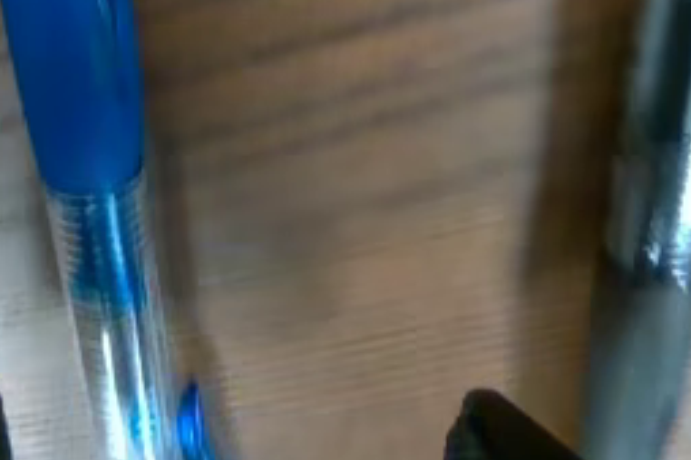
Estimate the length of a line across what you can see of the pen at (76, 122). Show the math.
Actual span: about 1.1 cm
Endpoints: (29, 131), (141, 111)
Span in pixels = sqrt((141 - 29)^2 + (131 - 111)^2) = 114 px
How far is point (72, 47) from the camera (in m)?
0.08
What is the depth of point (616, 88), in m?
0.09
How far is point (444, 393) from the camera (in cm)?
11.3
